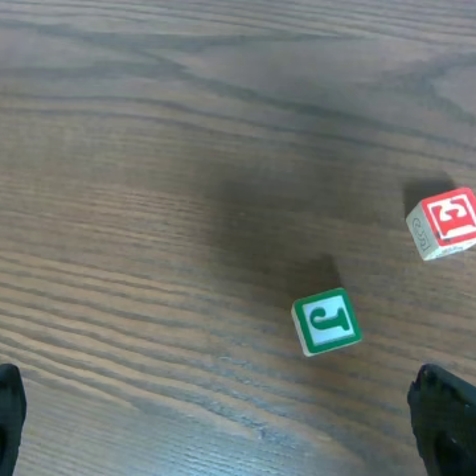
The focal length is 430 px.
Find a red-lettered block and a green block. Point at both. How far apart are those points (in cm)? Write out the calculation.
Red-lettered block: pixel (446, 220), depth ≈ 24.1 cm
Green block: pixel (323, 311), depth ≈ 23.5 cm
Gap in the image plane ≈ 8.7 cm
Depth gap = 24.1 - 23.5 = 0.6 cm
Total distance = sqrt(gap in the image plane^2 + depth gap^2) = sqrt(8.7^2 + 0.6^2) = 8.7 cm
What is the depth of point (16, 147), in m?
0.332
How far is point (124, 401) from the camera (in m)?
0.264
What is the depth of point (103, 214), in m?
0.304
